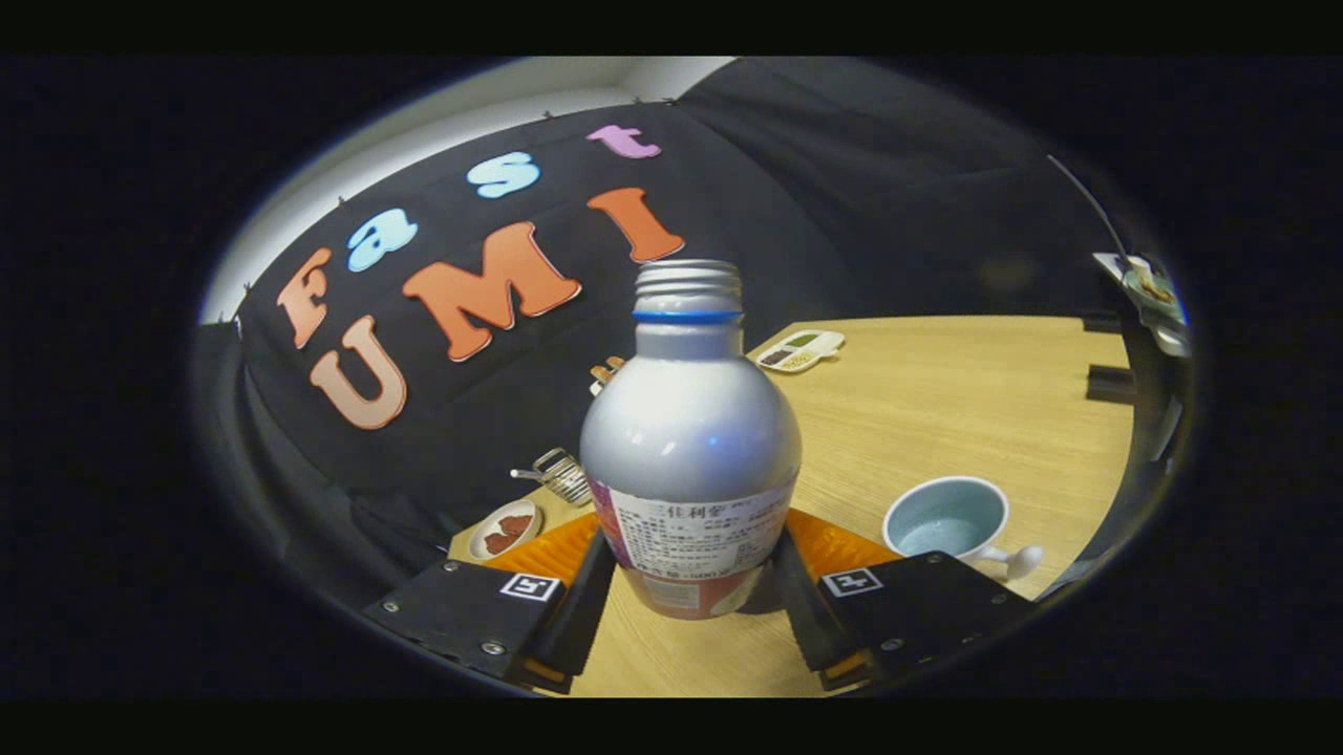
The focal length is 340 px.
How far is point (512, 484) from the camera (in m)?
0.66
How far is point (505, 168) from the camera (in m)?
0.49
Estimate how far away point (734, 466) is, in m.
0.08
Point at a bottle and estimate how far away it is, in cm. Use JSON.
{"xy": [693, 438], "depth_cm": 7.8}
